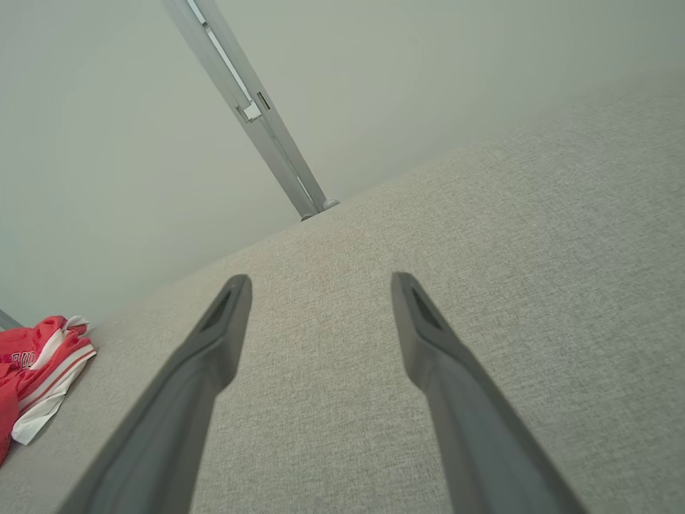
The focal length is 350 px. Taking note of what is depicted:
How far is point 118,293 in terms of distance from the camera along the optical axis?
0.905 m

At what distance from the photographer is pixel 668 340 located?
0.590ft

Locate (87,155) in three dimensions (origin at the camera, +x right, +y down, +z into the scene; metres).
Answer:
(-0.541, -0.217, 0.686)

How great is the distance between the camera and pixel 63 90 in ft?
2.010

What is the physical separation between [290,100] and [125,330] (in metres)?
0.492

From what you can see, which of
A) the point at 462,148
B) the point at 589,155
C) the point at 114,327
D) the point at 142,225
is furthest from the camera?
the point at 142,225

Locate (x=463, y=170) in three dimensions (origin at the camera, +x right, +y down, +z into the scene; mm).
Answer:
(126, -90, 380)

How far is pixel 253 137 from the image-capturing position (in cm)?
69.2

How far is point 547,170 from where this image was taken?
0.315 m

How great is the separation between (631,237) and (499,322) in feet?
0.324

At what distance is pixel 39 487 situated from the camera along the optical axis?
0.290m

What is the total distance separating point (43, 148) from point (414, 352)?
914 mm

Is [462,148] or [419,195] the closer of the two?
[419,195]

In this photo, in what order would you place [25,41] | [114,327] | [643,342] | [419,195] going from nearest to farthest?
[643,342] → [419,195] → [114,327] → [25,41]

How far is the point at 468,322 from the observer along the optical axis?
232mm

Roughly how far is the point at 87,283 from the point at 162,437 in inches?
41.62

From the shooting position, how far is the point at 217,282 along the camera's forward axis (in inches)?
17.13

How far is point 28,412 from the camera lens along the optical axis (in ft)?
1.166

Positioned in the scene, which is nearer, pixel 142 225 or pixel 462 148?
pixel 462 148

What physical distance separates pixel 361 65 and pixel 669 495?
2.176 ft

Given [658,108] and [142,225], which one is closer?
[658,108]

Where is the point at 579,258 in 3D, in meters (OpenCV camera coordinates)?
(0.148, 0.001, 0.233)

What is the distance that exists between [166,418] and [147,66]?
738mm
